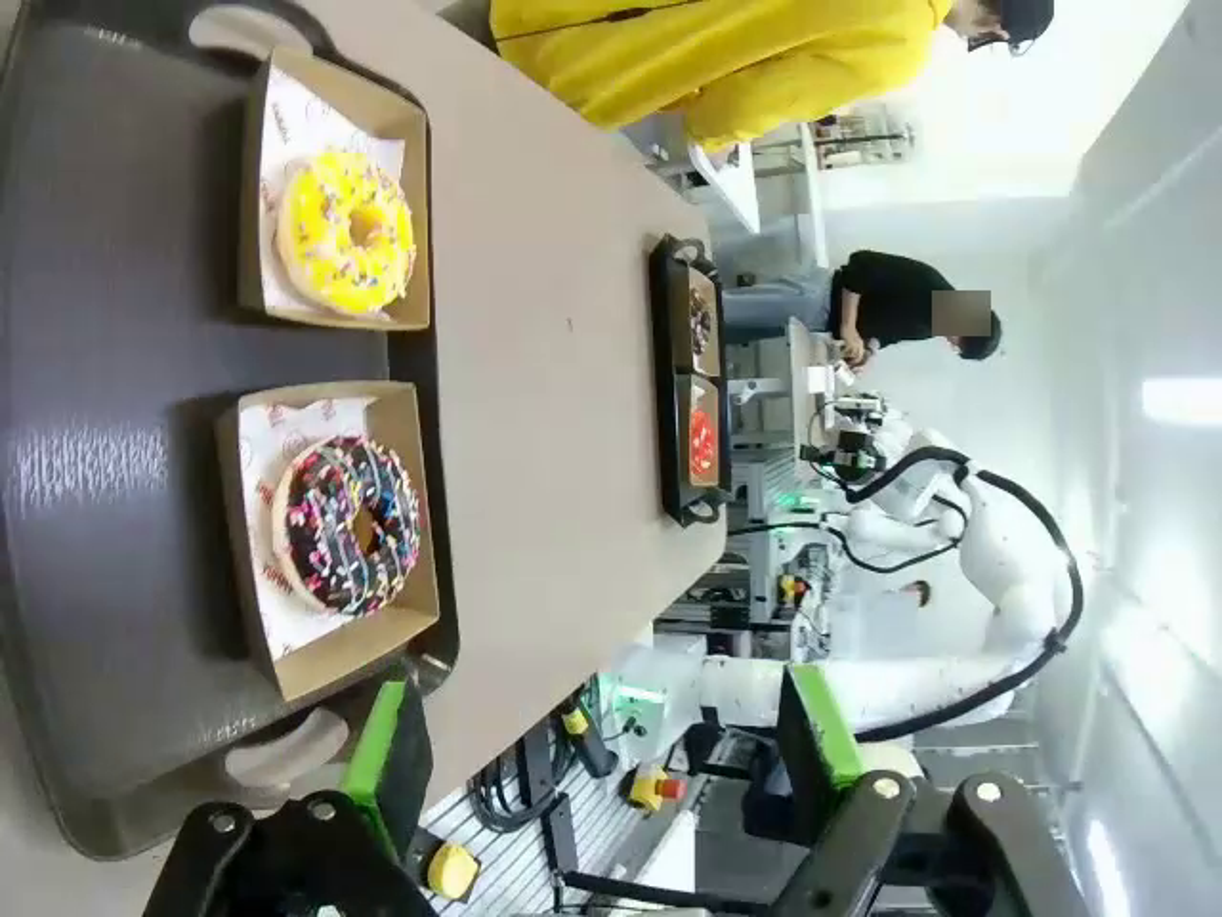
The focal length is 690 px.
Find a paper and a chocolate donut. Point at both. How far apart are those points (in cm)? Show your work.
Paper: pixel (302, 125), depth: about 32.8 cm
Chocolate donut: pixel (350, 568), depth: about 32.6 cm
Gap in the image plane: about 24.6 cm
Depth gap = 32.8 - 32.6 = 0.2 cm
Distance = sqrt(gap in the image plane^2 + depth gap^2) = sqrt(24.6^2 + 0.2^2) = 24.6 cm
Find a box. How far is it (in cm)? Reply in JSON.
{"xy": [363, 640], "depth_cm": 35.8}
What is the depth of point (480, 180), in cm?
51.5
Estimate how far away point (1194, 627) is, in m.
2.11
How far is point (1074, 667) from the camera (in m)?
3.49
